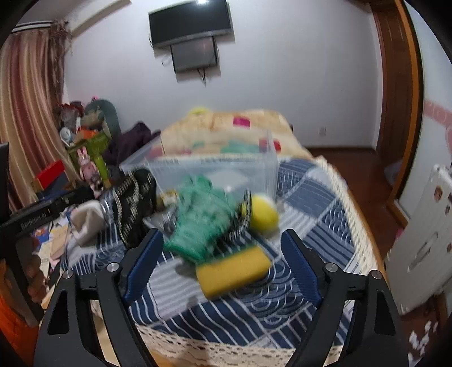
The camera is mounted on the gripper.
If the photo were flipped upside down, which of the yellow sponge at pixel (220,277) or the yellow ball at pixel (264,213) would end up nearer the bottom edge? Answer: the yellow ball
If you need the longer item, which of the green cloth at pixel (206,211) or the yellow ball should you not choose? Answer: the yellow ball
Of two statements, 'the dark garment at pixel (129,142) is left of the centre' and 'the dark garment at pixel (129,142) is right of the centre', which is false, the first or the second? Answer: the second
If the dark garment at pixel (129,142) gets towed away from the middle of the image, which side goes last, right or left? Answer: right
